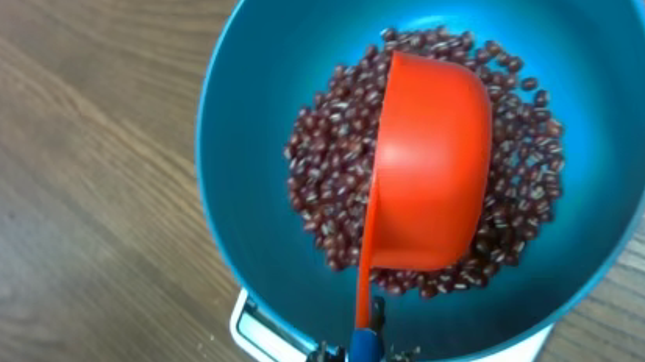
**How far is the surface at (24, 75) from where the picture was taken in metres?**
0.439

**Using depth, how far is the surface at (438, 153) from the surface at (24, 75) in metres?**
0.408

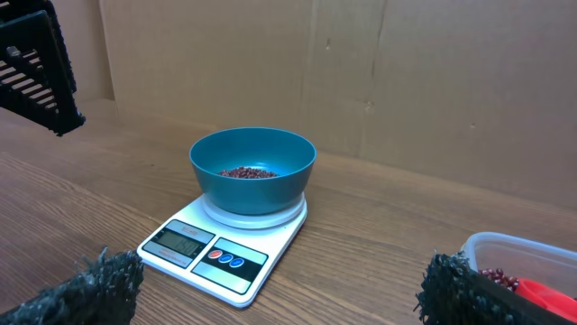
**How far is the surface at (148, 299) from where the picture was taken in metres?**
0.293

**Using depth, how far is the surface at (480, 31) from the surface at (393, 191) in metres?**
0.299

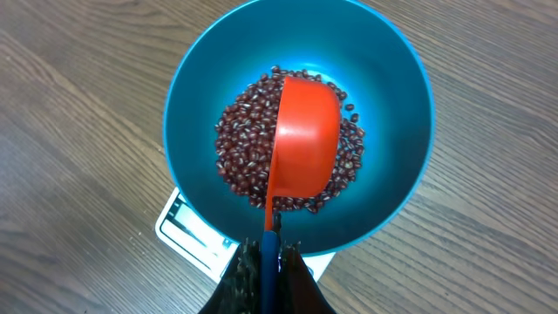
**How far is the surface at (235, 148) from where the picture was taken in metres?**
0.222

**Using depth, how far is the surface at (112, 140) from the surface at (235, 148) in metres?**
0.167

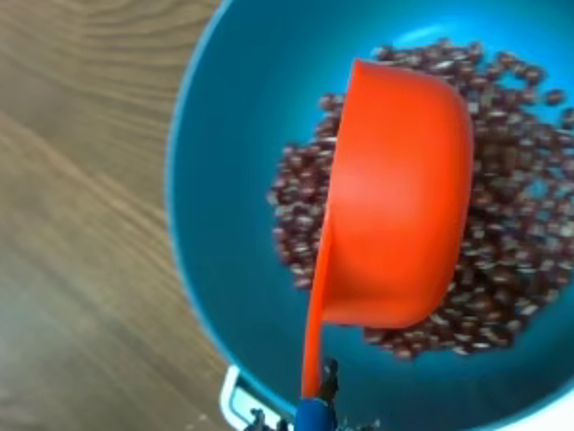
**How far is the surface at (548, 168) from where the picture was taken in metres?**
0.206

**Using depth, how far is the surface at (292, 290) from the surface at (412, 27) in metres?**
0.112

